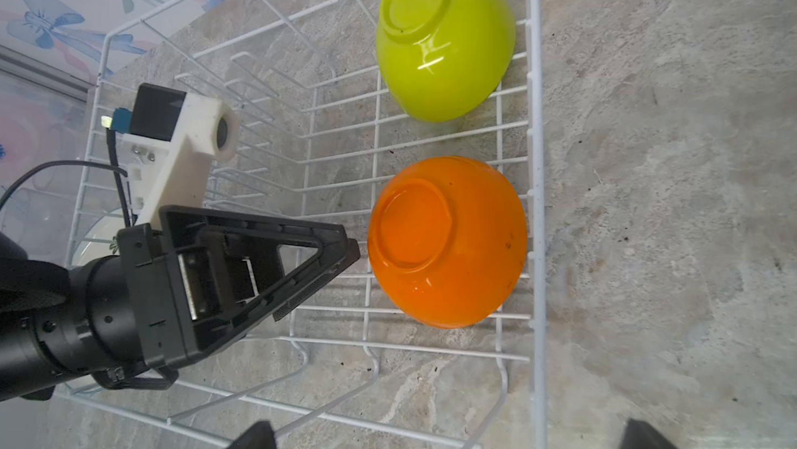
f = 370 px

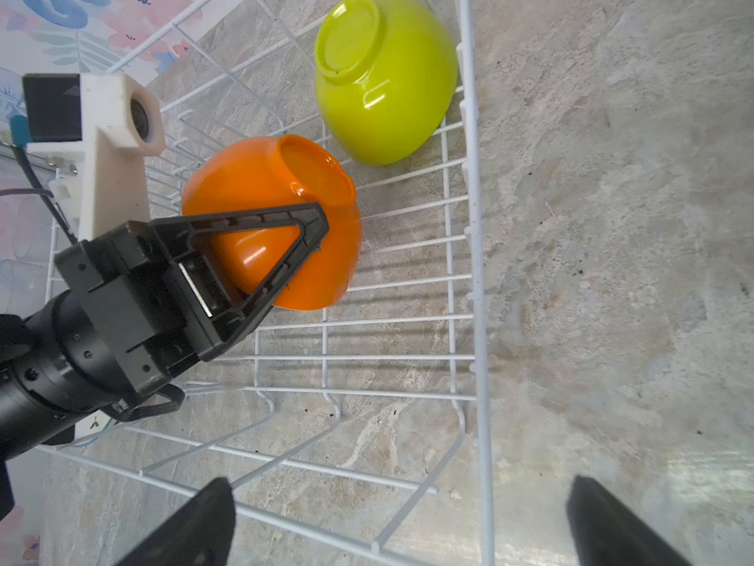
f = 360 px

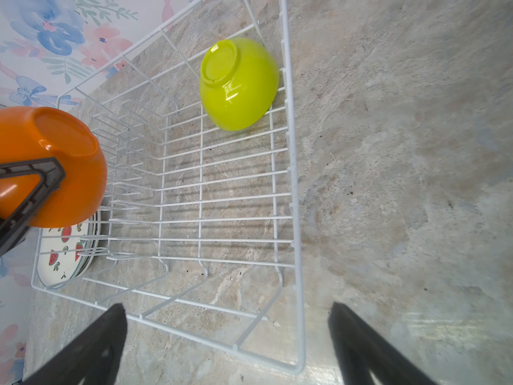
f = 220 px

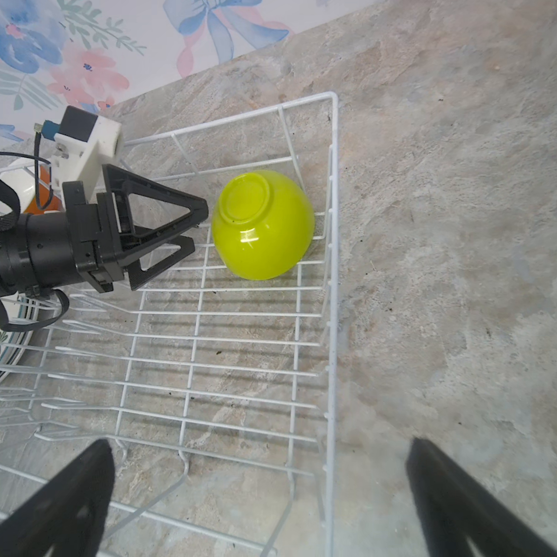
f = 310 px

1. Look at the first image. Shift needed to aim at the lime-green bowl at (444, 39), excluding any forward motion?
0.0 cm left, 8.6 cm up.
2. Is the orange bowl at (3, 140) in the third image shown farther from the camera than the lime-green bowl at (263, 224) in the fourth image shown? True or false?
False.
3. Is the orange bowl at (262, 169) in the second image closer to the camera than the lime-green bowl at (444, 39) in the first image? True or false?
True.
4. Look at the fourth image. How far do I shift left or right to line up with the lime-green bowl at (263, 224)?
0.5 cm right.
